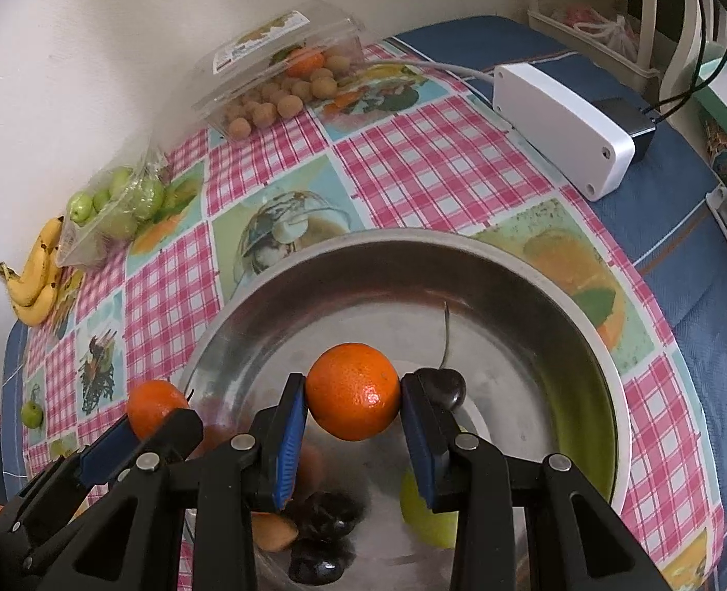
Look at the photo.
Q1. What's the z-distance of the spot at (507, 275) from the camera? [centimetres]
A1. 13.5 cm.

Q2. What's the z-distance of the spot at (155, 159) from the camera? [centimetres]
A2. 27.1 cm.

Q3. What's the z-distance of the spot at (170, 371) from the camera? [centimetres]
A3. 20.4 cm.

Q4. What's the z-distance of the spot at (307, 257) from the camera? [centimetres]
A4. 16.5 cm.

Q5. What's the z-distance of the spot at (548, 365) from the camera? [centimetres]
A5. 13.1 cm.

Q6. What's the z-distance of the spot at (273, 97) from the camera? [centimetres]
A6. 26.1 cm.

